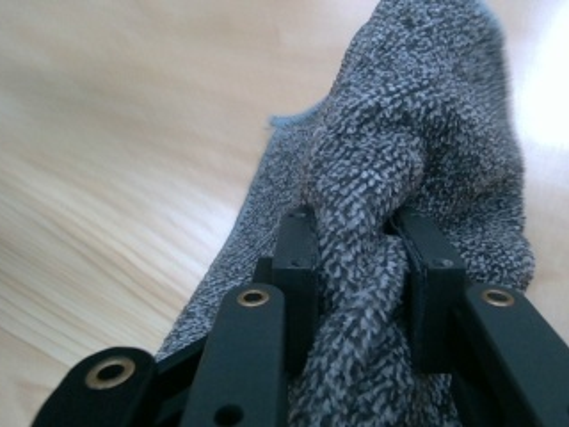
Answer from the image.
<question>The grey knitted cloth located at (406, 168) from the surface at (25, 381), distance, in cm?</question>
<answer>15.8 cm</answer>
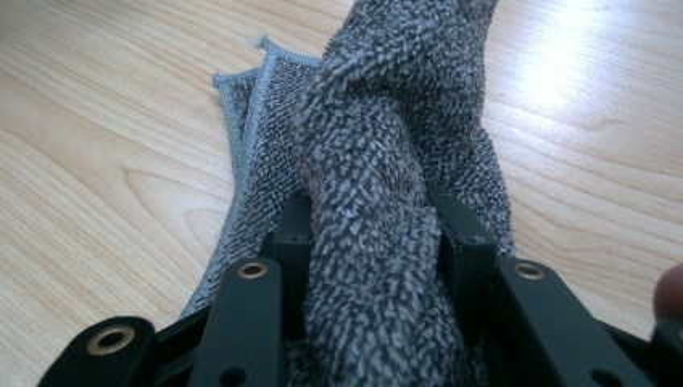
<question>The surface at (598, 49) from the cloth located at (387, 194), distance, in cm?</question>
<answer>17.5 cm</answer>
